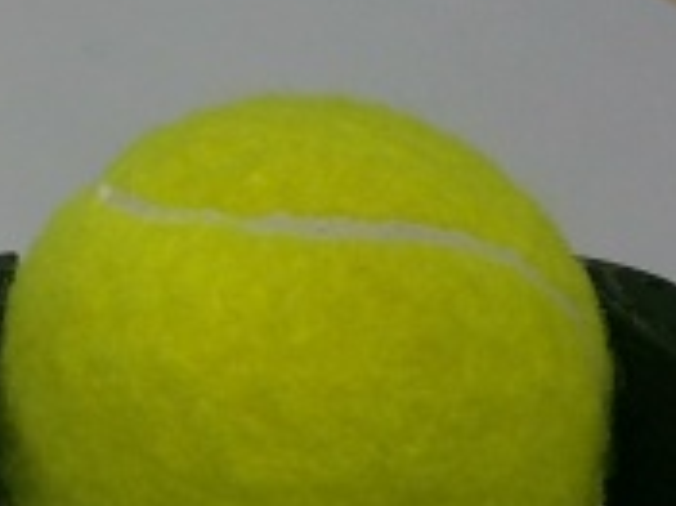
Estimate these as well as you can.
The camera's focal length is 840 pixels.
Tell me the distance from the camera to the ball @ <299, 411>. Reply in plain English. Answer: I'd say 69 millimetres.
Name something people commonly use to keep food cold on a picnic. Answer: A cooler with ice packs
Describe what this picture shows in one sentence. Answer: A close-up of a fuzzy yellow-green tennis ball with a pale curved seam, with dark shapes on either side of it and a plain grey background.
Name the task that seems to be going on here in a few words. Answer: Gripping or picking up a tennis ball
